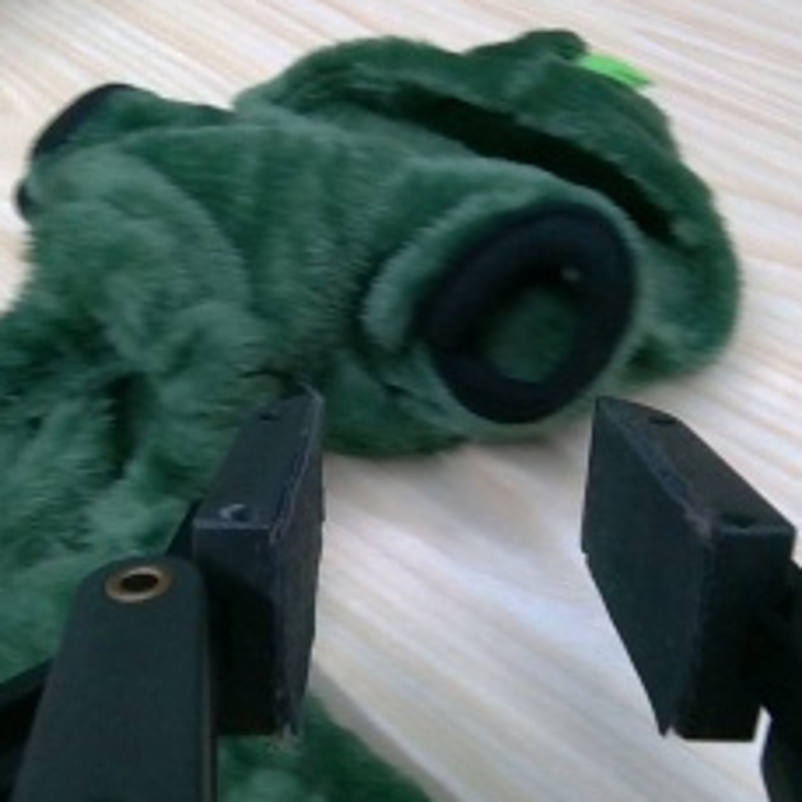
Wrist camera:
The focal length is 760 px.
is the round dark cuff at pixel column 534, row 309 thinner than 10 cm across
yep

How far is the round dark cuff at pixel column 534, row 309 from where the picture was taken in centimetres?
16.3 cm

